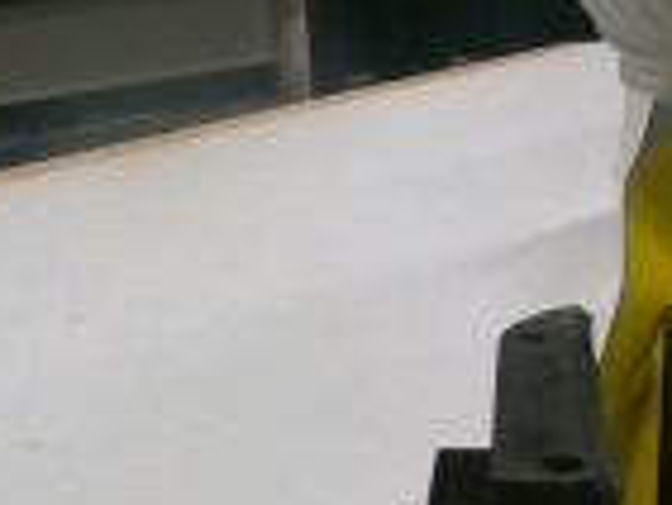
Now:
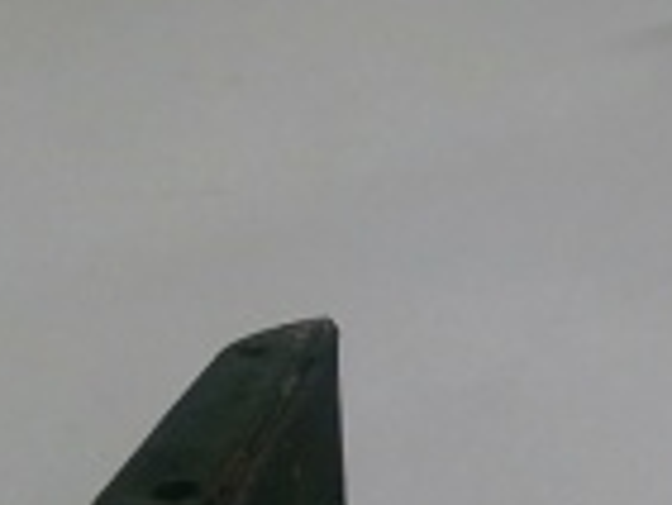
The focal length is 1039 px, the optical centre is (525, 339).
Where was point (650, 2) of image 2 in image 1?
[500, 221]
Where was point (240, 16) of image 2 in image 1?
[89, 250]
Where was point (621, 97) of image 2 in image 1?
[457, 325]
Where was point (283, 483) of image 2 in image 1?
on the gripper
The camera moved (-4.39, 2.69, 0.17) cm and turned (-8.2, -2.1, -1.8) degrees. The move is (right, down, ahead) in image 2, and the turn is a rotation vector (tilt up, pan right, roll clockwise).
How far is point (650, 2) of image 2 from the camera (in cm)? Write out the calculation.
In image 1: (500, 221)
Lens distortion: small
With the camera's turn undone = (500, 221) rotated by (8.2, 2.1, 1.8) degrees = (544, 67)
Shift in x = 544 - 650 = -106 px
Pixels from centre = 544 - 525 = 19 px
Depth = (focal length · move right - pixels from centre · move ahead) / shift = (1039 · (-4.39) - 19 · 0.17) / (-106) = (-4561.21 - 3.23) / (-106) = -4564.44 / (-106) = 43.1 cm
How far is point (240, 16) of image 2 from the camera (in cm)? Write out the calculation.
In image 1: (89, 250)
Lens distortion: small
With the camera's turn undone = (89, 250) rotated by (8.2, 2.1, 1.8) degrees = (129, 86)
Shift in x = 129 - 240 = -111 px
Pixels from centre = 129 - 525 = -396 px
Depth = (focal length · move right - pixels from centre · move ahead) / shift = (1039 · (-4.39) - (-396) · 0.17) / (-111) = (-4561.21 - (-67.32)) / (-111) = -4493.89 / (-111) = 40.5 cm
